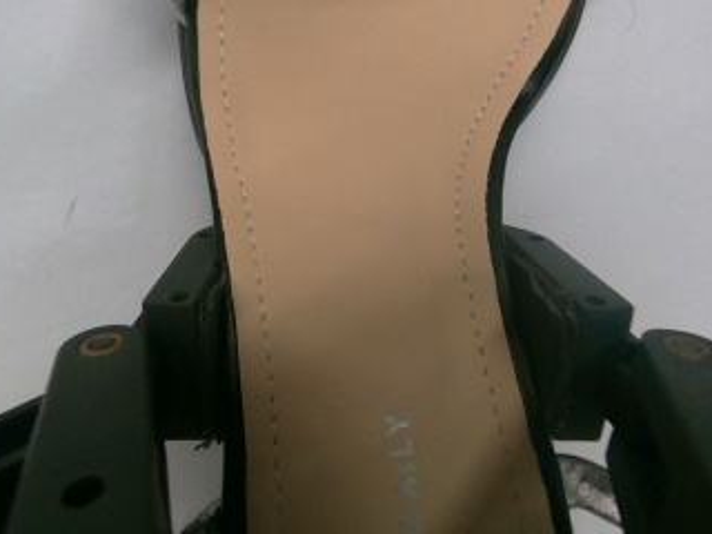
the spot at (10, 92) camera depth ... 10.0cm
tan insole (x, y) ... (366, 223)
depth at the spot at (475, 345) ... 7.1cm
